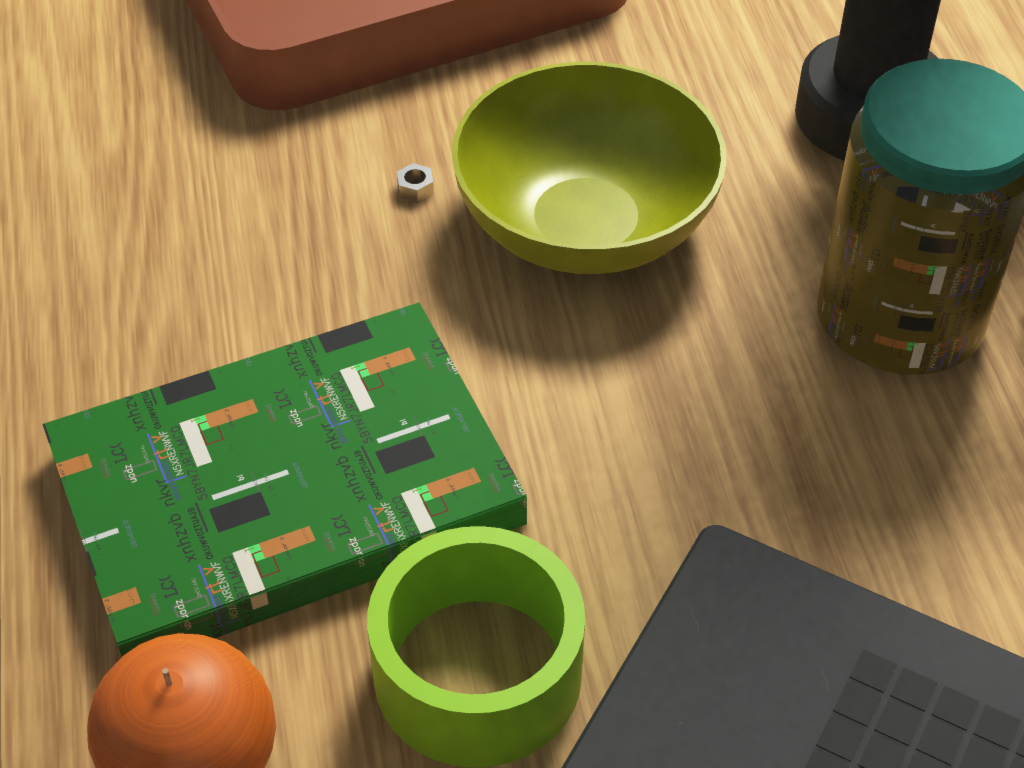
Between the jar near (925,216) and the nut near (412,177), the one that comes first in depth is the jar.
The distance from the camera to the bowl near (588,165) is nine hundred seventy-eight millimetres.
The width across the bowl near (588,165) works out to one hundred forty-five millimetres.
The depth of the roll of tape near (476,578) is seven hundred eighty-three millimetres.
